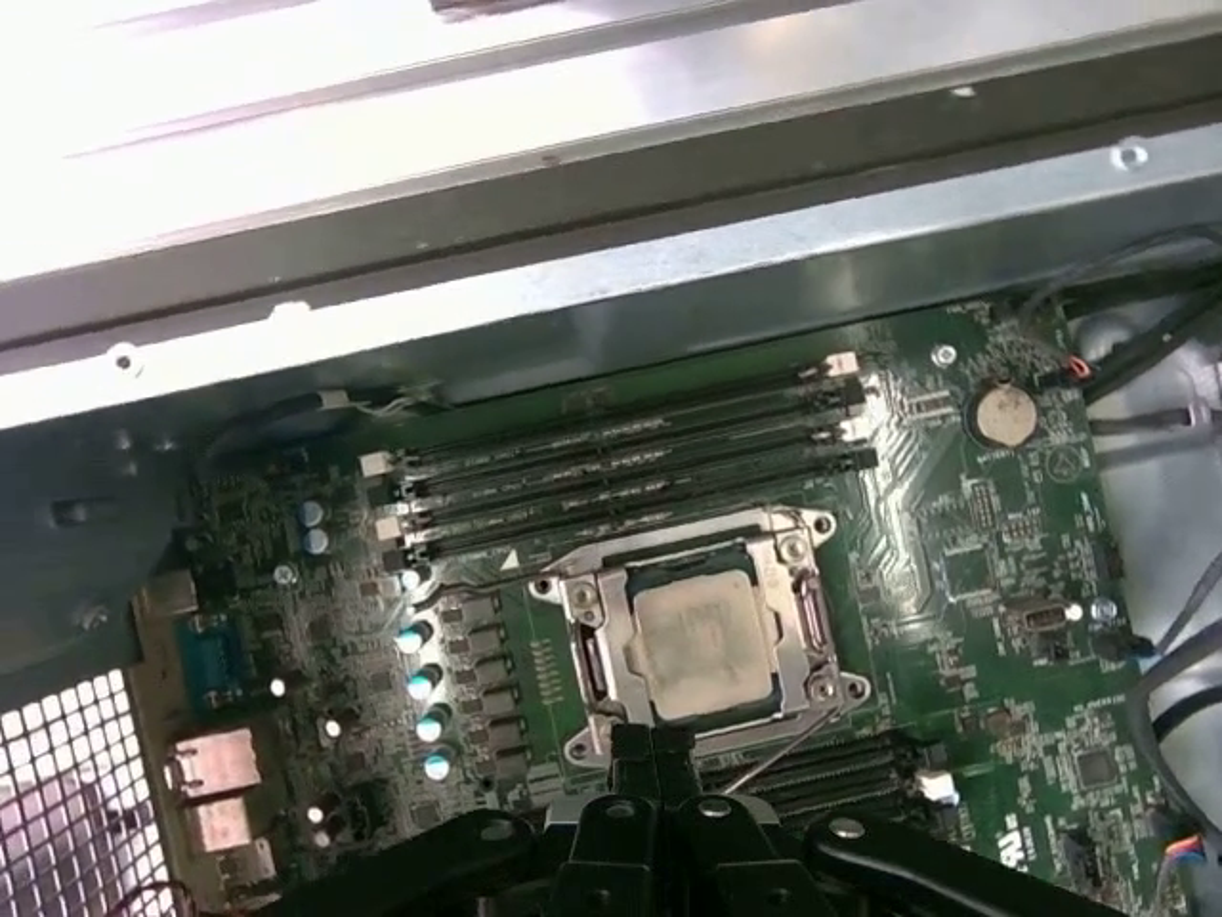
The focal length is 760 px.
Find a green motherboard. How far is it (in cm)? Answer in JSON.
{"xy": [379, 568], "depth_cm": 24.8}
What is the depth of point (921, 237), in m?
0.105
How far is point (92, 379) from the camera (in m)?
0.100
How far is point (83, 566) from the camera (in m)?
0.170
